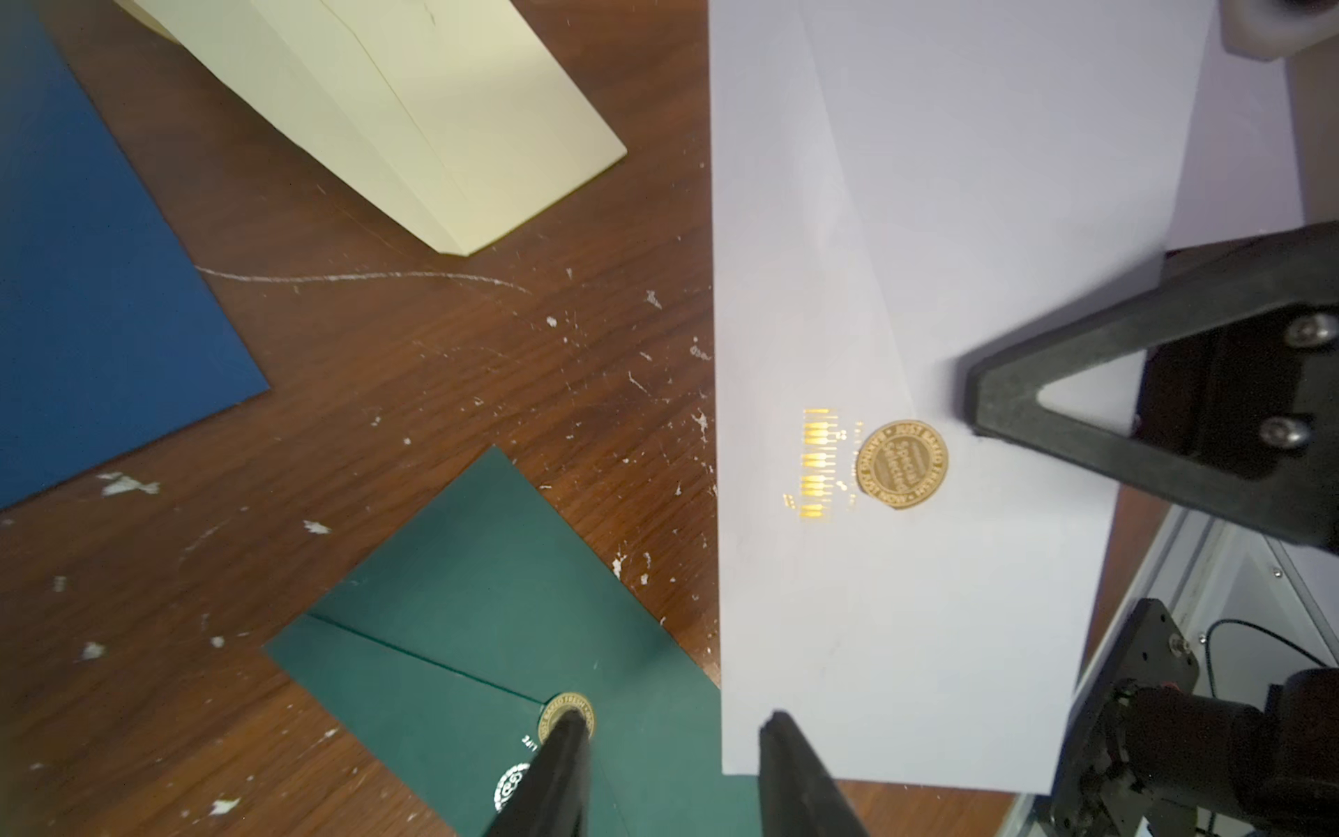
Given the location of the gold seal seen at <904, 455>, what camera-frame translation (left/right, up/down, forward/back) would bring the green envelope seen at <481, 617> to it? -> 14.2cm right, 6.4cm up, 7.1cm back.
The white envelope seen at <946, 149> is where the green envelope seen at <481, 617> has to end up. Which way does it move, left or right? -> Right.
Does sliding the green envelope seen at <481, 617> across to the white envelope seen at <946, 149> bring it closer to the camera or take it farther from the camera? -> Closer.
